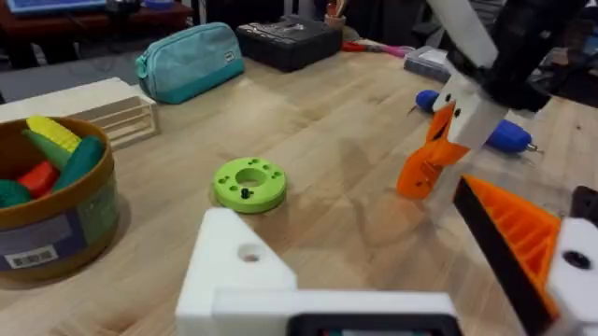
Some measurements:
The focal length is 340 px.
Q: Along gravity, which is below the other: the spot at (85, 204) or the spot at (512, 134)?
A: the spot at (512, 134)
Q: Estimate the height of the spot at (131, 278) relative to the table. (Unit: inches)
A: 0.0 inches
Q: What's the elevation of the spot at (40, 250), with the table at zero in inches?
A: 1.9 inches
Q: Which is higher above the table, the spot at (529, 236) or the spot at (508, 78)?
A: the spot at (529, 236)
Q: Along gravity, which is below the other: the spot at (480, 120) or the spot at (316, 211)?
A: the spot at (316, 211)
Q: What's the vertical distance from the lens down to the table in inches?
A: 11.3 inches
